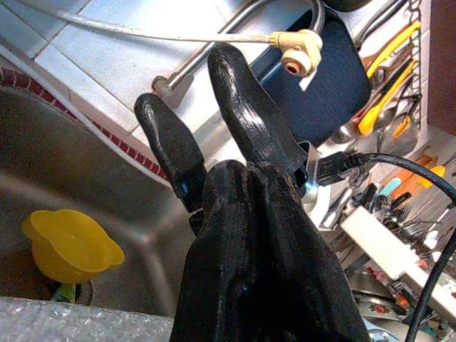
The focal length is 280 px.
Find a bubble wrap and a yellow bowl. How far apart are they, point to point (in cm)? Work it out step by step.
Bubble wrap: at (27, 320), depth ≈ 11.5 cm
Yellow bowl: at (73, 249), depth ≈ 37.5 cm
Gap across the image ≈ 13.2 cm
Depth gap = 37.5 − 11.5 = 26.0 cm
Straight-line distance = √(gap across the image² + depth gap²) = √(13.2² + 26.0²) = 29.2 cm
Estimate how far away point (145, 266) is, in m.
0.55
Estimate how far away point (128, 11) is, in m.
0.43
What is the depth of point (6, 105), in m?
0.33
